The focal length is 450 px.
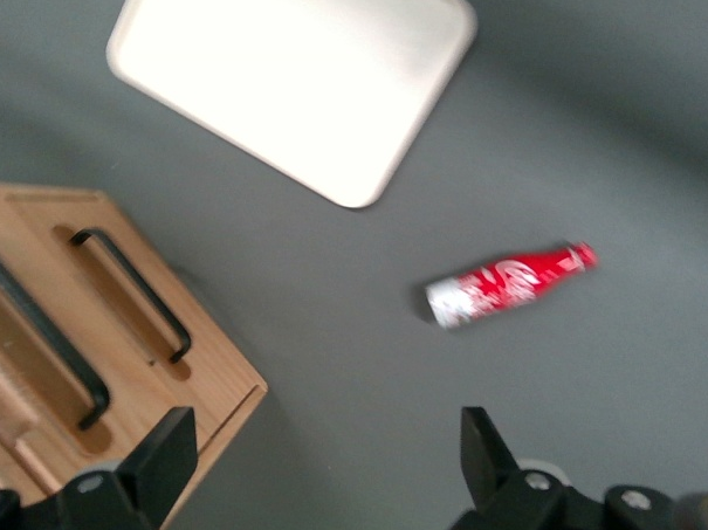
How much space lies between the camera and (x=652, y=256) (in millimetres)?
531

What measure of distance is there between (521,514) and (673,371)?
0.59 metres

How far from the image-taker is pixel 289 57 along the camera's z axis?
0.54 metres

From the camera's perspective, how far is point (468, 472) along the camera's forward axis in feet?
0.42

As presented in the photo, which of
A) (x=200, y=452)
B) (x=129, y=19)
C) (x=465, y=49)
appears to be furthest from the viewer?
(x=129, y=19)

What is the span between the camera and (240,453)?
626 millimetres

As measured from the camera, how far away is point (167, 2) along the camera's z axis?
548 millimetres

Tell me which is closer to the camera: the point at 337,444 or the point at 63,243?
the point at 63,243

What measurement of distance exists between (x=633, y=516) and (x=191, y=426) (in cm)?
11.9

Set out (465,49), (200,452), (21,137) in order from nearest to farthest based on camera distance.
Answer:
(200,452)
(465,49)
(21,137)

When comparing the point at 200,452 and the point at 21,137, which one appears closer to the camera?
the point at 200,452

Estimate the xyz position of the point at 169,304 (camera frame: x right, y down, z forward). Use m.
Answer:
(-0.221, 0.048, 0.536)

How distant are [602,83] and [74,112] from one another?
2.144ft

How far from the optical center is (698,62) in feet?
1.63

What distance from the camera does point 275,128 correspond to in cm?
55.6

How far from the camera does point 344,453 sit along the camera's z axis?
0.61 metres

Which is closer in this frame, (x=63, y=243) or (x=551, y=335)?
(x=63, y=243)

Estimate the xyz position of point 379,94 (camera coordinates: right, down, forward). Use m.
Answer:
(0.031, -0.205, 0.538)

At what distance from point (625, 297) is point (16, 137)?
2.653 feet

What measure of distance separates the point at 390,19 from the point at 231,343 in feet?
1.48

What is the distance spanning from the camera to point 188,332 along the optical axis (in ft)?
1.58

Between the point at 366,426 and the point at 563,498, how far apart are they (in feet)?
1.76

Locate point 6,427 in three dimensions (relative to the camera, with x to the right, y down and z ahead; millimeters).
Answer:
(-230, 108, 295)
